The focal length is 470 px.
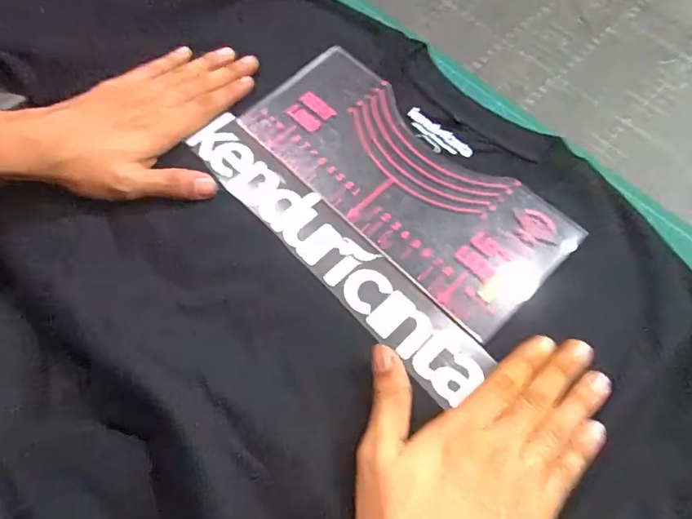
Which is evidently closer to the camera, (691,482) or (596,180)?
(691,482)

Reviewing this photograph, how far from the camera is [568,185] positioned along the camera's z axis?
1.150ft

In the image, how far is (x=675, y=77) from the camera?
1.352 ft

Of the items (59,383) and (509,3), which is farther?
(509,3)

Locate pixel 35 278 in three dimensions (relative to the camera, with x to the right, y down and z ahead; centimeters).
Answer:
(-20.9, 1.3, 31.4)

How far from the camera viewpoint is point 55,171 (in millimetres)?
331

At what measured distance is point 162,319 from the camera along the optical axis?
12.59 inches

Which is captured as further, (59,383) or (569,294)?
(569,294)

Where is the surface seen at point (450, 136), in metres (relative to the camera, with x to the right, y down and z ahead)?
(0.085, -0.099, 0.378)

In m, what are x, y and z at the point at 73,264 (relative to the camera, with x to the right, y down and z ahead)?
(-0.190, 0.004, 0.326)

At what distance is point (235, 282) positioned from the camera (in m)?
0.34

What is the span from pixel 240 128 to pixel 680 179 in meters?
0.35

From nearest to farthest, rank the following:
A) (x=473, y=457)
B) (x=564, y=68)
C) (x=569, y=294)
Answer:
1. (x=473, y=457)
2. (x=569, y=294)
3. (x=564, y=68)

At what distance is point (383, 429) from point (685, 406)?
19.4cm

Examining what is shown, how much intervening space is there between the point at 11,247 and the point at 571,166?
0.41 m

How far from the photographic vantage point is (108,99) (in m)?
0.35

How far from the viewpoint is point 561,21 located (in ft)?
1.43

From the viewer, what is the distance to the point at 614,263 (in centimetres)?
32.2

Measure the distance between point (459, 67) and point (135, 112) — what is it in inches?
10.72

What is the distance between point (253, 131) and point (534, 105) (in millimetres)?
239

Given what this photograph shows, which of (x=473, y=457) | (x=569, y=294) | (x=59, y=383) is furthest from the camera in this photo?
(x=569, y=294)

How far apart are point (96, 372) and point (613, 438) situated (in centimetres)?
32.6

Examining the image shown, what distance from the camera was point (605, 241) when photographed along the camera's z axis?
0.33m
